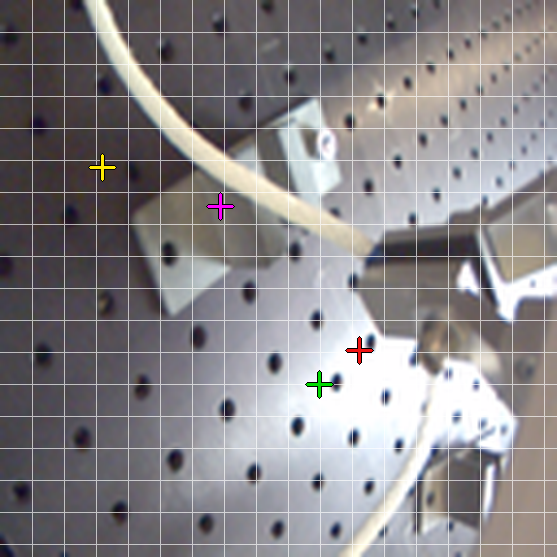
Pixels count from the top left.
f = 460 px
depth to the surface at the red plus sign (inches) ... 8.2
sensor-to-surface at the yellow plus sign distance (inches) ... 5.5
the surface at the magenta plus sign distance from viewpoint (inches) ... 6.0
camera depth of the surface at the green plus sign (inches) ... 7.6
